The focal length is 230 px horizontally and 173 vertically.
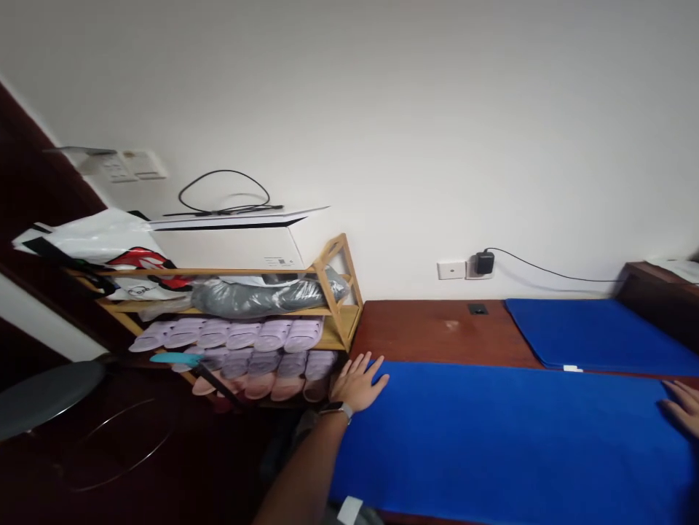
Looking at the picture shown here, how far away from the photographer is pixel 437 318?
71.7 centimetres

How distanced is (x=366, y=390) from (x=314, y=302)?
0.28 m

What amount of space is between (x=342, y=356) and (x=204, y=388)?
62.7 centimetres

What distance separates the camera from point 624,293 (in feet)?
2.15

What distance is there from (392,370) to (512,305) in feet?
1.62

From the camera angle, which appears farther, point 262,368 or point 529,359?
point 262,368

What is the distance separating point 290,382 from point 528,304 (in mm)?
939

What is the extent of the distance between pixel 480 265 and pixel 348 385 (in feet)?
1.75

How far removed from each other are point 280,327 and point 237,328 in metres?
0.15

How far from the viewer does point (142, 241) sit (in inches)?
24.88

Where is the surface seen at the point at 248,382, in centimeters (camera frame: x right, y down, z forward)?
(-39.3, 62.9, 99.9)

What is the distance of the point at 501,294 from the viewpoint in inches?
29.24

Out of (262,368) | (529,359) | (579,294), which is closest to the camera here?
(529,359)

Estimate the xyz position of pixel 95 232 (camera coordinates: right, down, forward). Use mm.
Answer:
(-568, -91, 614)

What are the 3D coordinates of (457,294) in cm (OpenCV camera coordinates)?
(38.0, 14.9, 77.6)

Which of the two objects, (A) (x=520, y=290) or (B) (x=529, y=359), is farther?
(A) (x=520, y=290)

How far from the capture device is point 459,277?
2.382 feet

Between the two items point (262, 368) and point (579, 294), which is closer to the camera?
point (579, 294)

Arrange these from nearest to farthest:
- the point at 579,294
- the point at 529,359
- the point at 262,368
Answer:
the point at 529,359 → the point at 579,294 → the point at 262,368

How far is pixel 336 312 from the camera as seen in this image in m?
0.59

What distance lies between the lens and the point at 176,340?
0.84m

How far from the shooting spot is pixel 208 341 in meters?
0.80

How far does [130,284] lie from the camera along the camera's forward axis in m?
0.76
